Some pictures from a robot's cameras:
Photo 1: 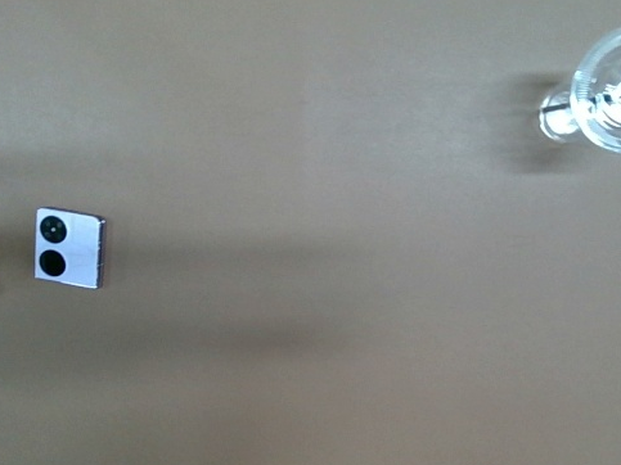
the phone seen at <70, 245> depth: 569 mm
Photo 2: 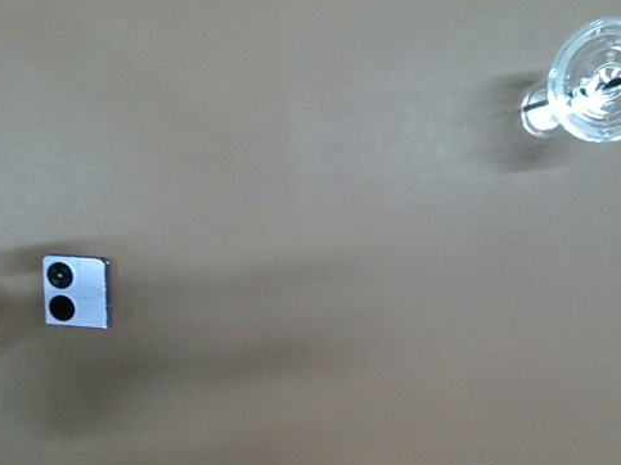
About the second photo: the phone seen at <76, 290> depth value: 582 mm
